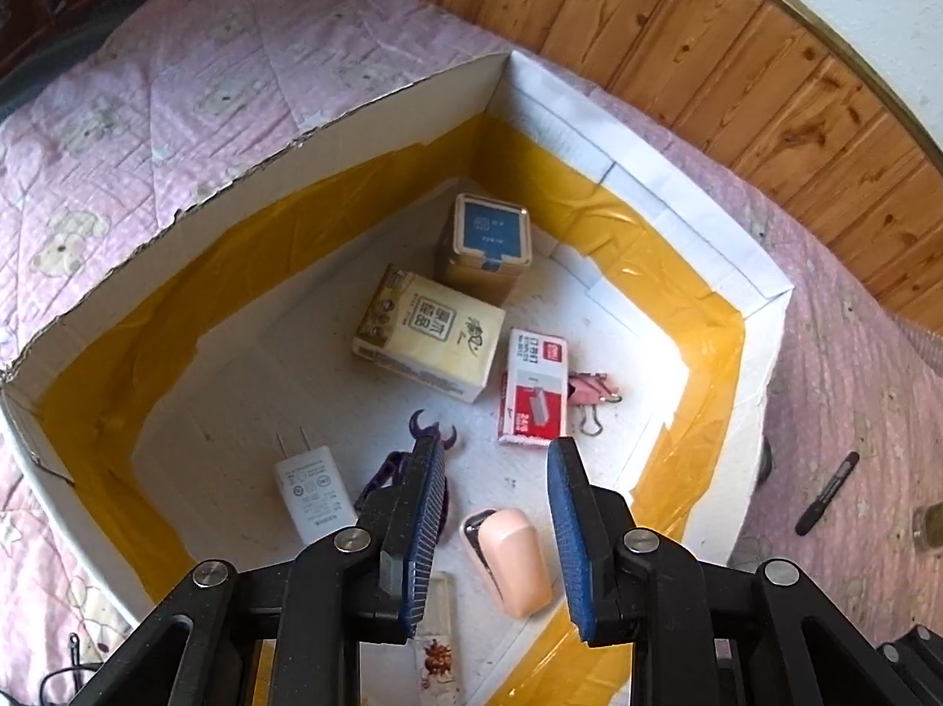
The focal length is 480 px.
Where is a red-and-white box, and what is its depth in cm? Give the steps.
Location: (537, 368)
Endpoints: (502, 384), (566, 390)
Size in pixels = sqrt((566 - 502)**2 + (390 - 384)**2) = 64 px
True size ~ 3.8 cm
Depth = focal length * true size / size in pixels = 480 * 3.8 / 64 = 28.5 cm
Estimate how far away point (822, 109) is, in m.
0.40
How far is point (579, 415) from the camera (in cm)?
28.9
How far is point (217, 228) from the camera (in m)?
0.15
